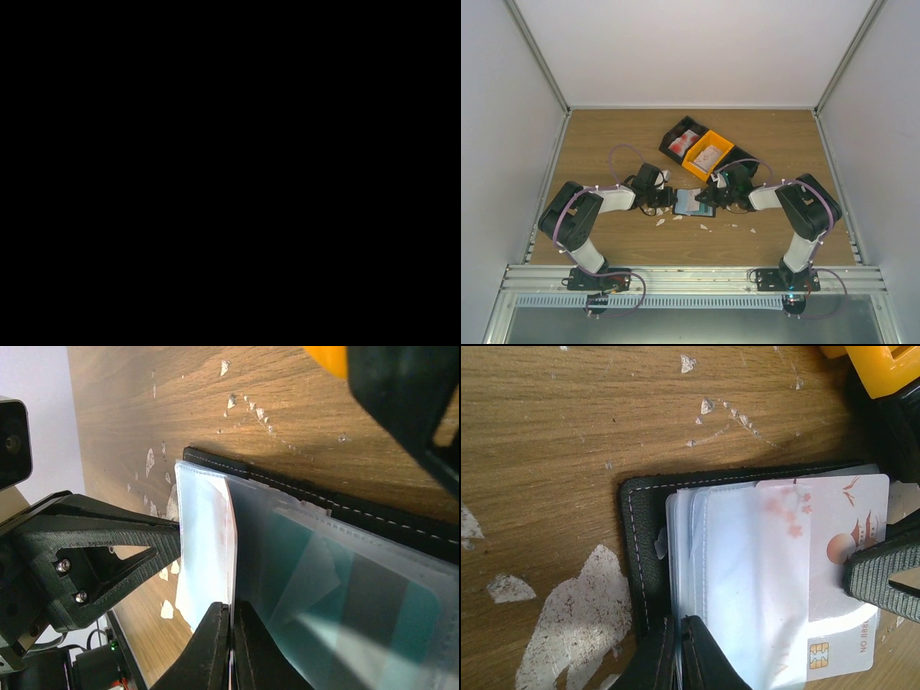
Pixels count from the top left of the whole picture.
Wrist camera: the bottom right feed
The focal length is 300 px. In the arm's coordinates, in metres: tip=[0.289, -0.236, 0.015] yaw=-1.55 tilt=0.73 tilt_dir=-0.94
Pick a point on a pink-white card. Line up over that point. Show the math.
Pink-white card: pixel (840, 522)
Where the gripper would land: (677, 635)
Gap right in the picture ≈ 0.079 m
Gap up in the picture ≈ 0.033 m
Picture right, in the arm's axes = (cos(yaw), sin(yaw)) = (cos(-1.55), sin(-1.55)) = (0.021, -1.000)
Picture up, in the arm's axes = (-sin(yaw), cos(yaw)) = (1.000, 0.021)
Move = gap right · picture right + gap up · picture up = 0.079 · (0.021, -1.000) + 0.033 · (1.000, 0.021) = (0.035, -0.078) m
New position = tip + move = (0.289, -0.236) + (0.035, -0.078) = (0.324, -0.314) m
Length of the move = √(0.035² + (-0.078)²) = 0.085 m
Lined up before the move (within 0.02 m)? 0.085 ≥ 0.02, so no
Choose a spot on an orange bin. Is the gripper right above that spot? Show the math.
Orange bin: pixel (882, 366)
Where the gripper would land: (677, 635)
Gap right in the picture ≈ 0.087 m
Gap up in the picture ≈ 0.097 m
Picture right, in the arm's axes = (cos(yaw), sin(yaw)) = (cos(-1.55), sin(-1.55)) = (0.021, -1.000)
Picture up, in the arm's axes = (-sin(yaw), cos(yaw)) = (1.000, 0.021)
Move = gap right · picture right + gap up · picture up = 0.087 · (0.021, -1.000) + 0.097 · (1.000, 0.021) = (0.099, -0.085) m
New position = tip + move = (0.289, -0.236) + (0.099, -0.085) = (0.388, -0.321) m
Length of the move = √(0.099² + (-0.085)²) = 0.130 m
Lined up (within 0.02 m)? 0.130 ≥ 0.02, so no
